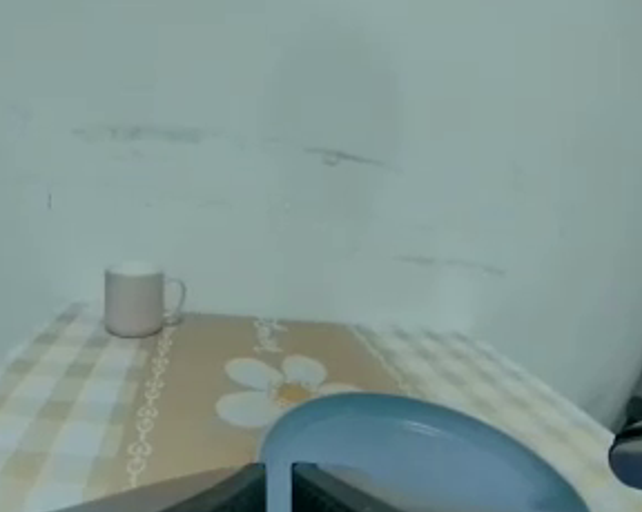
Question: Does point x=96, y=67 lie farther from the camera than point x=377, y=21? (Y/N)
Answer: N

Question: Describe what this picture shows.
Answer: A gripper reaches over a table with a checked and floral cloth, where a mug stands near a pale, scuffed wall and a blue oval dish sits in front.

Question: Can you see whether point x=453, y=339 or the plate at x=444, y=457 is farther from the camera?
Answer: point x=453, y=339

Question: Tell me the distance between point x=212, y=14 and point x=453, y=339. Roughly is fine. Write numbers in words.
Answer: seventy centimetres

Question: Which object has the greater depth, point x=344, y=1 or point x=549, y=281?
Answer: point x=549, y=281

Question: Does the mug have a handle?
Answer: Yes, the mug has a handle on its right side.

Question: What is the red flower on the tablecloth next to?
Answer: The flower on the tablecloth has white petals rather than red ones, and it is next to the blue plate.

